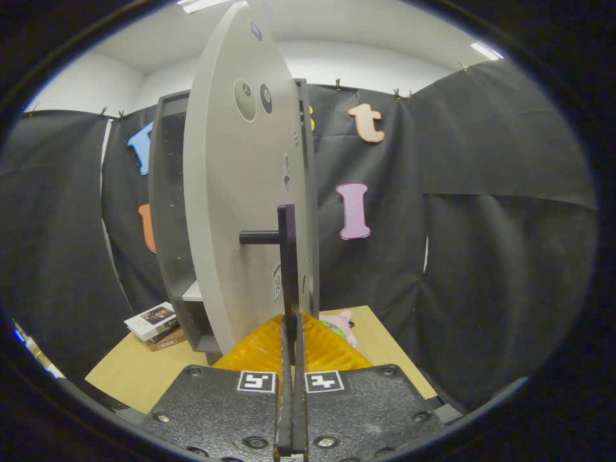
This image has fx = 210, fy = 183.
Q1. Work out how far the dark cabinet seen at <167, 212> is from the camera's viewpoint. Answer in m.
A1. 0.452

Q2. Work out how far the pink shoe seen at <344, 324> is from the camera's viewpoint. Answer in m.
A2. 0.687

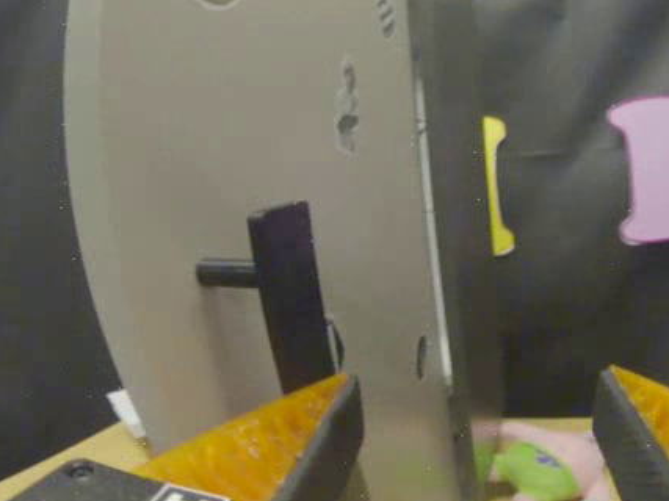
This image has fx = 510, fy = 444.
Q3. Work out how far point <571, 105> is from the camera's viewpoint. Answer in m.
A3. 0.846

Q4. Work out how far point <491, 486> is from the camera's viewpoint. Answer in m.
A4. 0.716

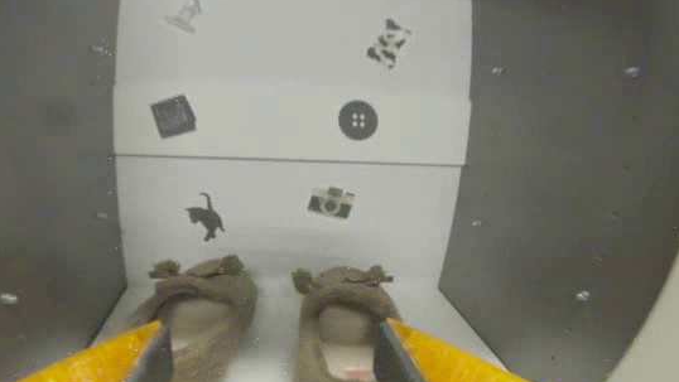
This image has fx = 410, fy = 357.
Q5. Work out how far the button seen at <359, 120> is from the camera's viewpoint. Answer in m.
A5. 0.394

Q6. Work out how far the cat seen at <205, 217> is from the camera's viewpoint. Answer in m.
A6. 0.391

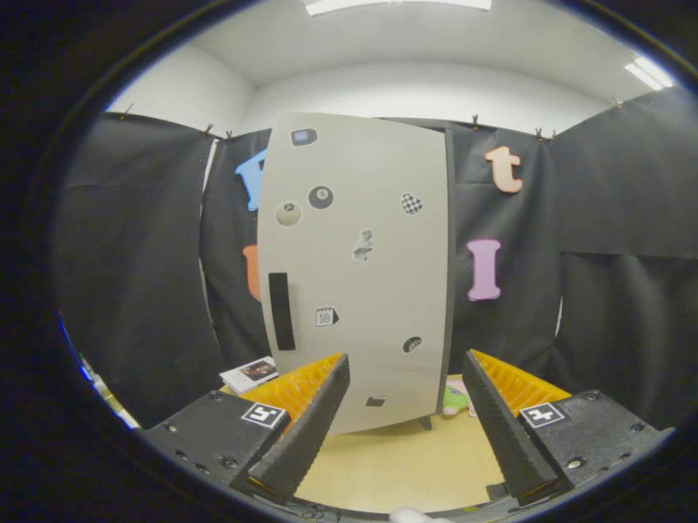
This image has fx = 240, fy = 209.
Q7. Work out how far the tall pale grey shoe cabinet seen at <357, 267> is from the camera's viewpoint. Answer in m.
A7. 0.383

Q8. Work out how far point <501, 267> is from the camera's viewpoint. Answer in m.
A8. 0.926

